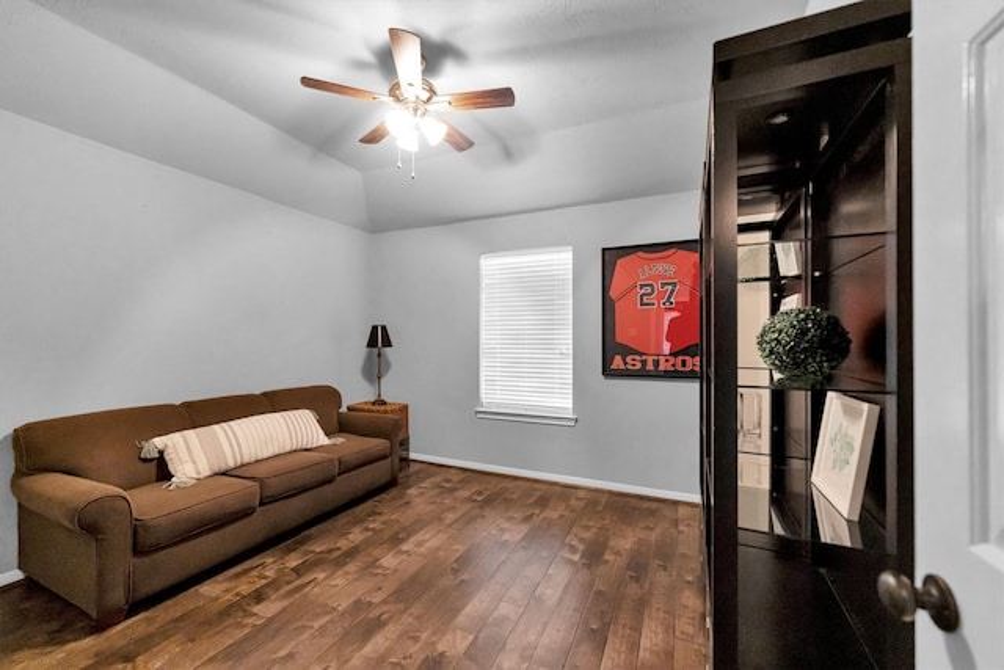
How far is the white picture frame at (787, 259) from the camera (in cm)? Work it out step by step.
Edge pixels: (788, 241), (788, 276)
True size ≈ 12.7 cm
Apparent size = 276 − 241 = 35 px
Focal length ≈ 420 px
Distance = focal length × true size / apparent size = 420 × 12.7 / 35 = 152.4 cm
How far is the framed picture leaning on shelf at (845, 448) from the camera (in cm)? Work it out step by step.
Edge pixels: (865, 401), (842, 516)
True size ≈ 33.3 cm
Apparent size = √((865 − 842)² + (516 − 401)²) = 117 px
Distance = focal length × true size / apparent size = 420 × 33.3 / 117 = 119.5 cm
